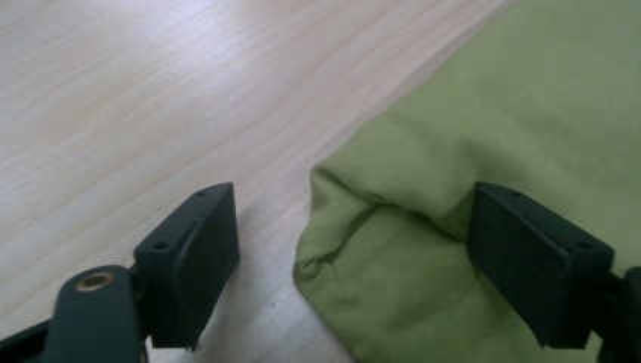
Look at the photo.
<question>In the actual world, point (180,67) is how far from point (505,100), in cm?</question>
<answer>12.7 cm</answer>
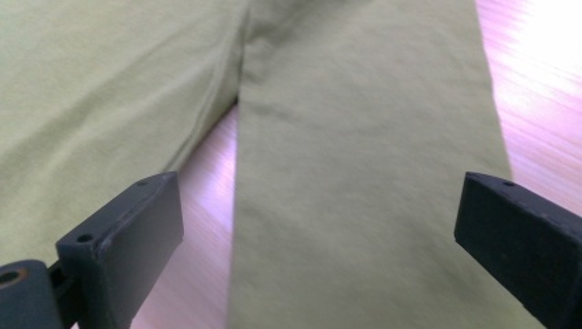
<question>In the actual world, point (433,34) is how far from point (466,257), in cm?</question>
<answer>12.0 cm</answer>
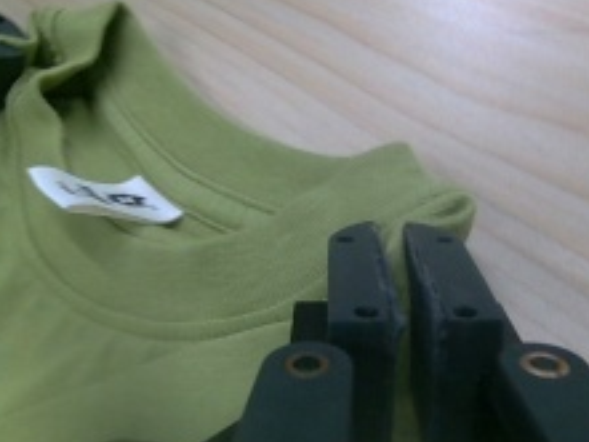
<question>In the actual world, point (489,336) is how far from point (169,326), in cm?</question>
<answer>7.0 cm</answer>
